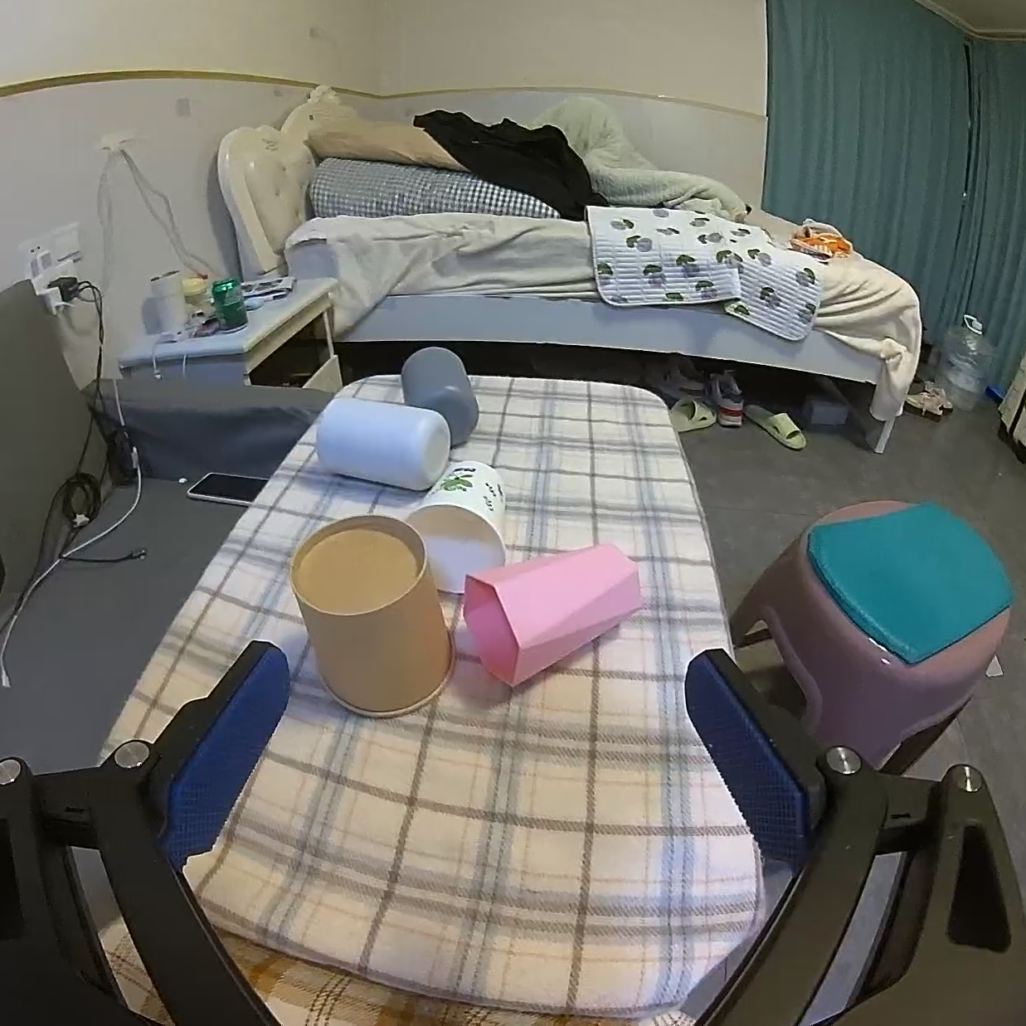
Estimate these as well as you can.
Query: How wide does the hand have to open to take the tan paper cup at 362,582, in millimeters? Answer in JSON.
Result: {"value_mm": 69}
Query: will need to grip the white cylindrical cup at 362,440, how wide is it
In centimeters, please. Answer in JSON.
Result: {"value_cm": 6.7}
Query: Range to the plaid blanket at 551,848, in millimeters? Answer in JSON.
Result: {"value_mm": 211}
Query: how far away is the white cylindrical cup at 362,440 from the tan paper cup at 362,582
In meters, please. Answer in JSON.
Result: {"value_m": 0.193}
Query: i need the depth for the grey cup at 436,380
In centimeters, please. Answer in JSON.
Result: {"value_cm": 47.9}
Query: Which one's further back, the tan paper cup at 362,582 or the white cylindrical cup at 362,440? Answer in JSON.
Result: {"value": "white cylindrical cup"}
